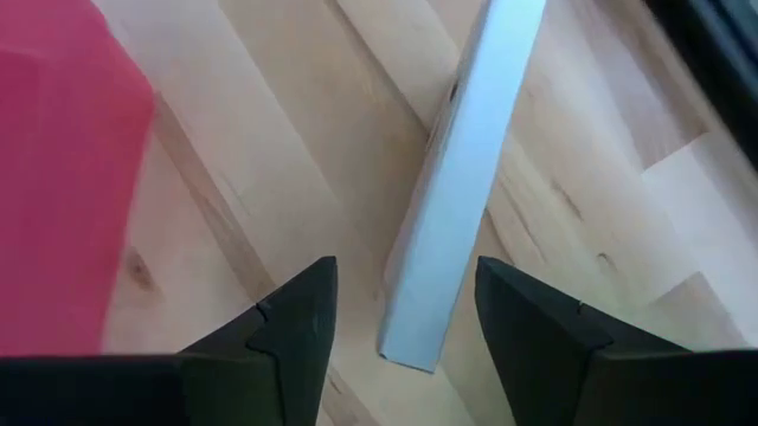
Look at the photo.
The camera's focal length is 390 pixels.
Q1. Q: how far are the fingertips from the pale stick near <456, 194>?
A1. 1.1 inches

